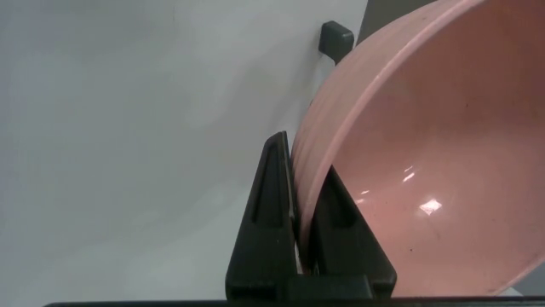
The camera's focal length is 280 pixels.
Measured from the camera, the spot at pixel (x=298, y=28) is 137 millimetres away.
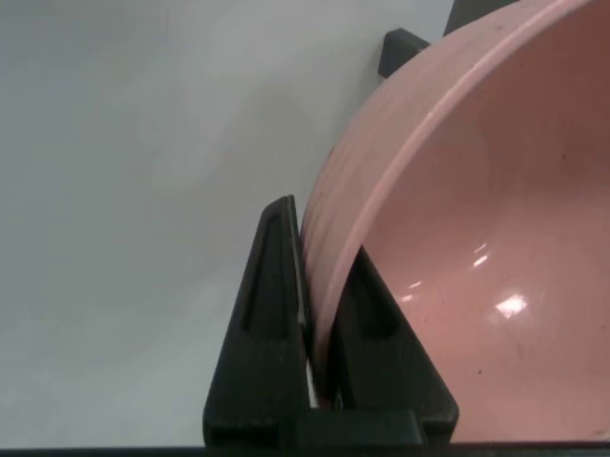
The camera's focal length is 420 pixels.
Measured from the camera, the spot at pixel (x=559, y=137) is 136 millimetres away.
